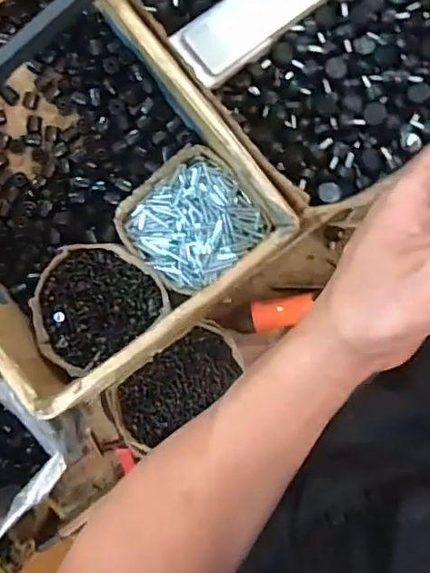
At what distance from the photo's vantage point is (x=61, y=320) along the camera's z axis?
2.286ft

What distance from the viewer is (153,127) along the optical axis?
2.420 ft

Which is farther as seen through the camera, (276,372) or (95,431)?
(95,431)

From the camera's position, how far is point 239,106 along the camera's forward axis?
0.72 metres

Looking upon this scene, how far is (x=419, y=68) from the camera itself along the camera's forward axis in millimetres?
721

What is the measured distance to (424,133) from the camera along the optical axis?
2.307 feet

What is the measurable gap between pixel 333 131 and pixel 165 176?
0.23 m

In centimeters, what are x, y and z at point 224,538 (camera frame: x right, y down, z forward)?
(0.4, 15.2, 35.4)

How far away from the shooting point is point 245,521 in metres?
0.36

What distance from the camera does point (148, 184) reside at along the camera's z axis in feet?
2.27

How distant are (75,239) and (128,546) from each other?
0.47m

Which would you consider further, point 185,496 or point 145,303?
point 145,303

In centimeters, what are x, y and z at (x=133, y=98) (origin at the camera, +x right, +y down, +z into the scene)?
(-11.1, -25.3, 72.9)

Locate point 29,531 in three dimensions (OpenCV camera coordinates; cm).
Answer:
(-24.8, 32.2, 75.3)

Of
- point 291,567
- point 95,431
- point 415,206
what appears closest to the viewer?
point 415,206

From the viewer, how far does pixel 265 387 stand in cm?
33.3

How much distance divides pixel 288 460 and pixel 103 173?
19.88 inches

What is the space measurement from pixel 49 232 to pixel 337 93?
417 mm

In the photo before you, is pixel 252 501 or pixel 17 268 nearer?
pixel 252 501

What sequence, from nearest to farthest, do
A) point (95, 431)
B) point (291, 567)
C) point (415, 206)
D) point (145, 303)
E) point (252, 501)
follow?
point (415, 206)
point (252, 501)
point (291, 567)
point (145, 303)
point (95, 431)

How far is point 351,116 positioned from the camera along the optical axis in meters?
0.71

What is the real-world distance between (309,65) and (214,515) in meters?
0.57

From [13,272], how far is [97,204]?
0.471ft
